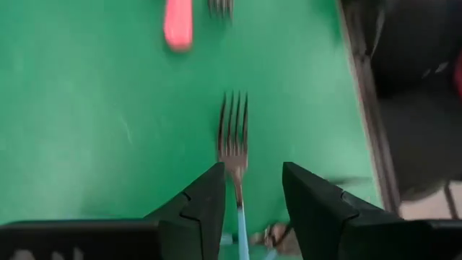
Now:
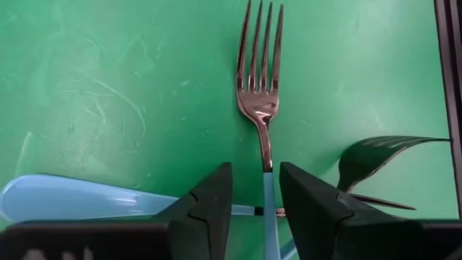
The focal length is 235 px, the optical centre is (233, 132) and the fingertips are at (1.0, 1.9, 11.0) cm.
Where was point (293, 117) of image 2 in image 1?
[258, 173]
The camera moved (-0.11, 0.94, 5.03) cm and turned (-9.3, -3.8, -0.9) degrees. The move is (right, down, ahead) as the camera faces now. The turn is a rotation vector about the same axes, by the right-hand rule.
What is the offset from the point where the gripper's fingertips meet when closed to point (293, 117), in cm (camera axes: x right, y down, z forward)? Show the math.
Match in image 1: (258, 173)
Lens distortion: small
Without the rotation = (258, 173) rotated by (9.3, 3.8, 0.9) degrees = (273, 135)
Disparity in x = 273 − 293 = -20 px
Pixels from centre = 273 − 233 = 40 px
Depth = (focal length × move right − pixels from centre × move ahead) ÷ disparity = (235 × (-0.11) − 40 × 5.03) ÷ (-20) = (-25.85 − 201.2) ÷ (-20) = -227.05 ÷ (-20) = 11.4 cm
Right of the camera = (x − centre x) × depth ÷ focal length = (293 − 233) × 11.4 ÷ 235 = 2.9 cm
Down from the camera = (y − centre y) × depth ÷ focal length = (117 − 132) × 11.4 ÷ 235 = -0.7 cm
From the fingertips = (right, down, depth) − fingertips = (2.9, -0.7, 11.4) − (1.0, 1.9, 11.0) = (1.9, -2.6, 0.4) cm
Between the fingers? no
